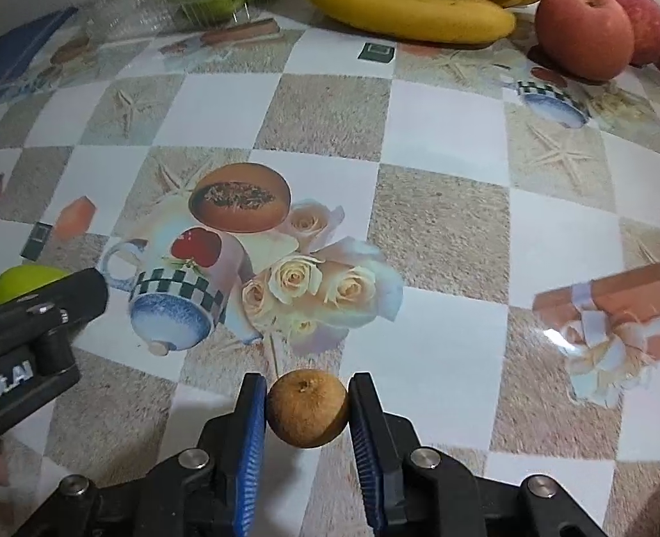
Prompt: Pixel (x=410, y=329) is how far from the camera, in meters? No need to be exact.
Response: 0.16 meters

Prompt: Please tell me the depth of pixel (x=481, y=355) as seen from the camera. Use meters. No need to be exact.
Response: 0.15 meters

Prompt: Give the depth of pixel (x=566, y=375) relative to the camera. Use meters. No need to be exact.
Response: 0.14 meters

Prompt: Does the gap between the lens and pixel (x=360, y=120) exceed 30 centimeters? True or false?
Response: false

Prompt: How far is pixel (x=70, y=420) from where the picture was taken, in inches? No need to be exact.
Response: 6 inches

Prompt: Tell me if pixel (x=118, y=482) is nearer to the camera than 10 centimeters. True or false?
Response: false

